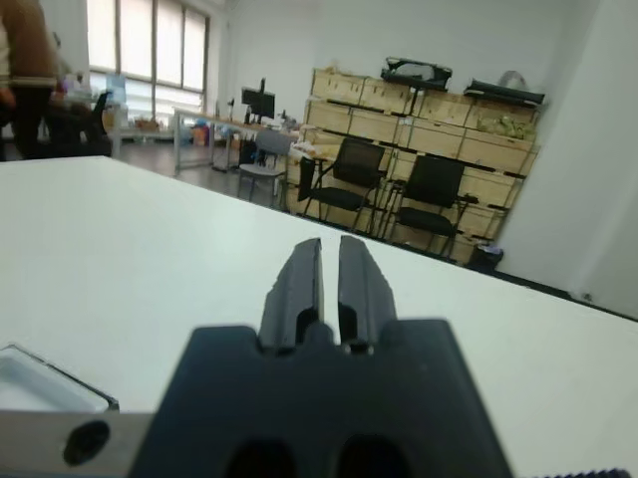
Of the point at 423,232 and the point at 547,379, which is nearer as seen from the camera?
the point at 547,379

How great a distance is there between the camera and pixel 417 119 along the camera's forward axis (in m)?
2.698

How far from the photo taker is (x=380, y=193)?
2.727 meters

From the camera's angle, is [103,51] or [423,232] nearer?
[423,232]

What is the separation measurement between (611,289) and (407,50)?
2.743 metres

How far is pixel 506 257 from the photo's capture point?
2.566 m

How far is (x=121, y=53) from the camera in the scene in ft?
12.589

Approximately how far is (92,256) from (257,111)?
3.890 meters

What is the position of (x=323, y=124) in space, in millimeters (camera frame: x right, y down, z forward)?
(-59, -1399, 3163)

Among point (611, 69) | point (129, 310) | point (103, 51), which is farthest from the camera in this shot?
point (103, 51)

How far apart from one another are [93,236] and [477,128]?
9.803 ft

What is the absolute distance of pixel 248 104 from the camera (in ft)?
12.248

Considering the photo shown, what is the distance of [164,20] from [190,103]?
110.4 cm

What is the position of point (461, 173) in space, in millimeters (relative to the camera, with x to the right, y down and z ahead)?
(1111, -690, 2489)

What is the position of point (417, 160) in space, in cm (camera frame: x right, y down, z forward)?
(75.7, -81.5, 253.9)

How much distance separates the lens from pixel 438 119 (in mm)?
2742

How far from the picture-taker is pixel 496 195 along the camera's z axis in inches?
101.46

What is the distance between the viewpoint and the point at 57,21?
2.949 metres

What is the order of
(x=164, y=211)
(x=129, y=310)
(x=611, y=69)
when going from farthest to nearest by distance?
(x=611, y=69) > (x=164, y=211) > (x=129, y=310)

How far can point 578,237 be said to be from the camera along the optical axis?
233.7cm

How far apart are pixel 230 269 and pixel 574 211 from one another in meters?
2.829

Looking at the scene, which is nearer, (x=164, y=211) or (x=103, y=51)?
(x=164, y=211)

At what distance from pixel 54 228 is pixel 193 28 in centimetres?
560.6
